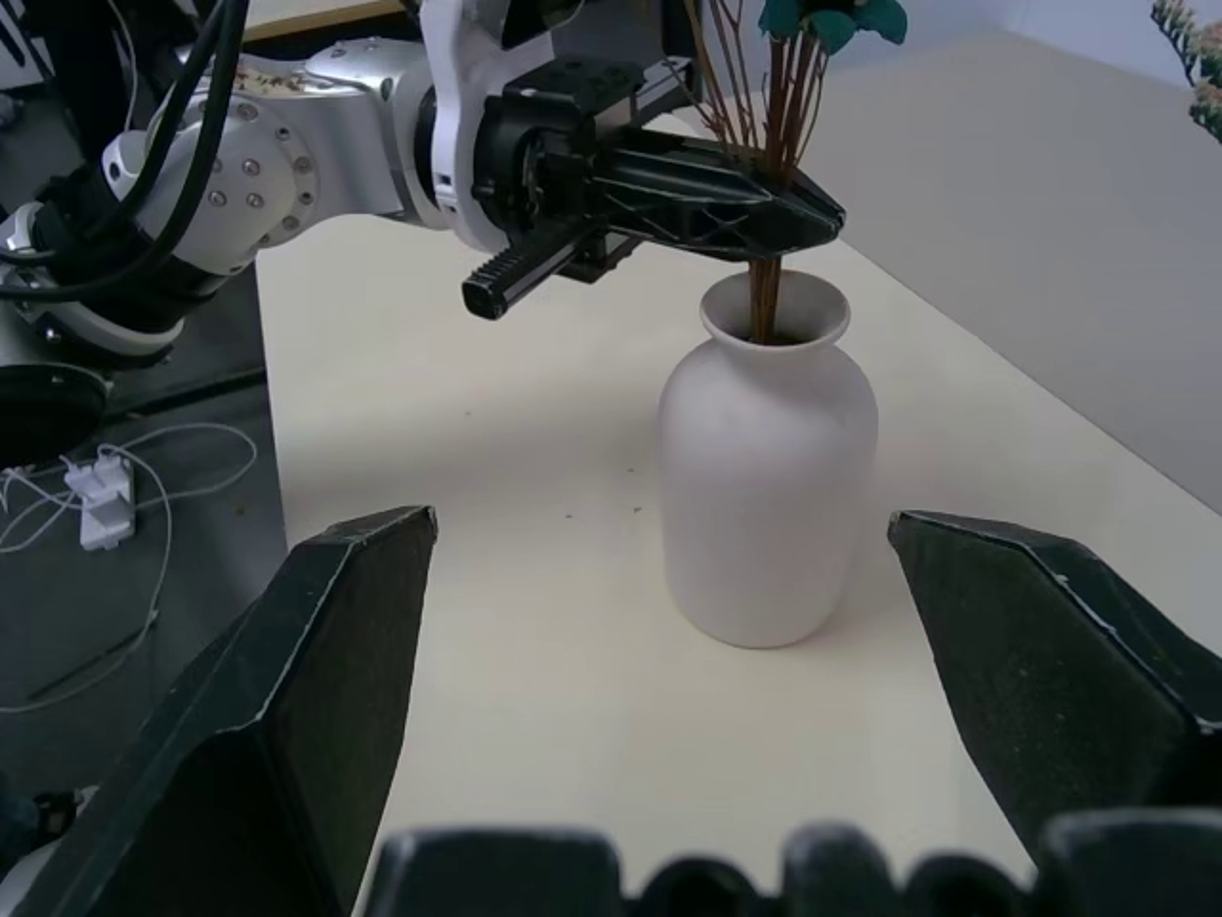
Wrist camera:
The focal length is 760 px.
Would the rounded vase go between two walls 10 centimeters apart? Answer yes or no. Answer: Yes
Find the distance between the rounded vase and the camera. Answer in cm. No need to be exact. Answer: 25
